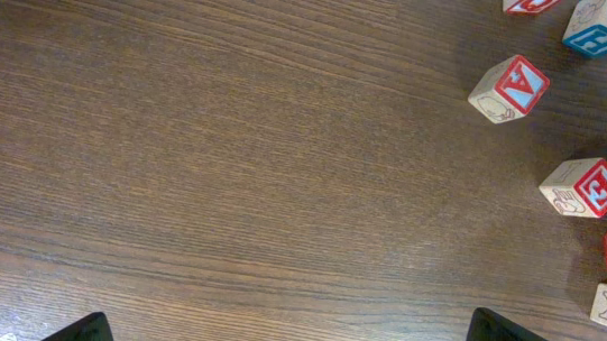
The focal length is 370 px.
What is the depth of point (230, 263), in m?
0.254
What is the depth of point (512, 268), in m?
0.273
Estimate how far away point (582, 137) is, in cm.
27.6
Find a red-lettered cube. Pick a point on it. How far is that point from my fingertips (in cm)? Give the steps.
Where the fingertips would meet: pixel (289, 331), depth ~ 9.5 cm
Red-lettered cube: pixel (581, 189), depth ~ 24.3 cm
Ahead = object depth - fingertip depth = 24.3 - 9.5 = 14.8 cm
Right of the fingertips ~ 19.6 cm
Down from the fingertips ~ -4.3 cm
Distance = sqrt(ahead**2 + right**2 + down**2) = sqrt(14.8**2 + 19.6**2 + (-4.3)**2) = 24.9 cm
